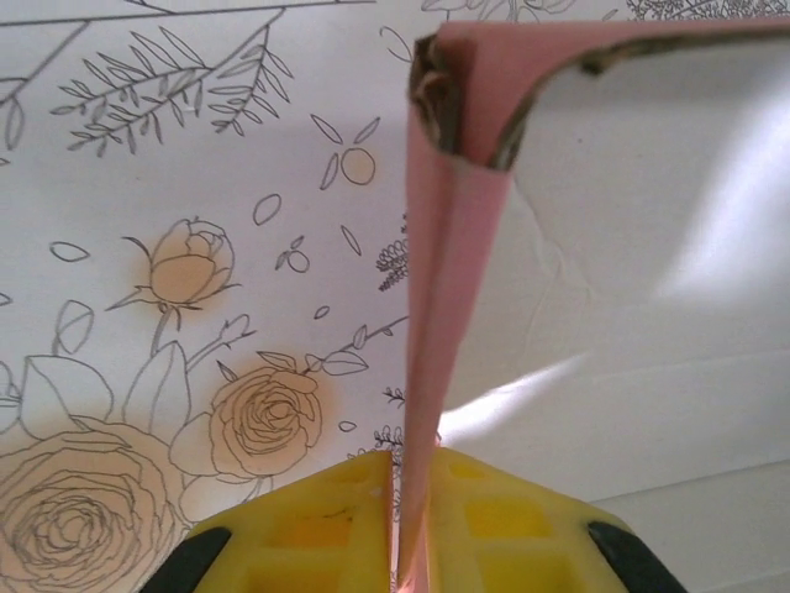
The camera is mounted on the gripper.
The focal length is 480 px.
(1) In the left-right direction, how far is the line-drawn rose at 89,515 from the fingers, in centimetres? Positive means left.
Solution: +6
